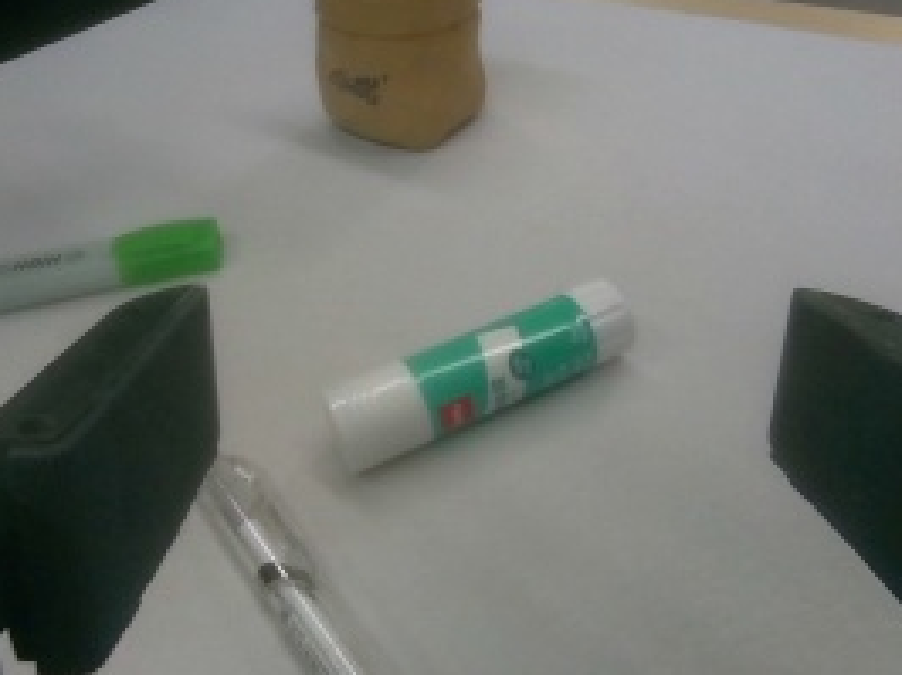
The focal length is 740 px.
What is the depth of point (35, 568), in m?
0.06
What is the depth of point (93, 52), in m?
0.51
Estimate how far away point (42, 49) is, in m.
0.53
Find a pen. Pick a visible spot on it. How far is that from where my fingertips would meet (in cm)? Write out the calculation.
Where the fingertips would meet: pixel (484, 317), depth: about 11.2 cm
Pen: pixel (249, 520), depth: about 20.5 cm
Forward = object depth - fingertip depth = 20.5 - 11.2 = 9.3 cm
Right of the fingertips: about -5.8 cm
Down from the fingertips: about 6.2 cm
Distance = sqrt(forward^2 + right^2 + down^2) = sqrt(9.3^2 + (-5.8)^2 + 6.2^2) = 12.6 cm
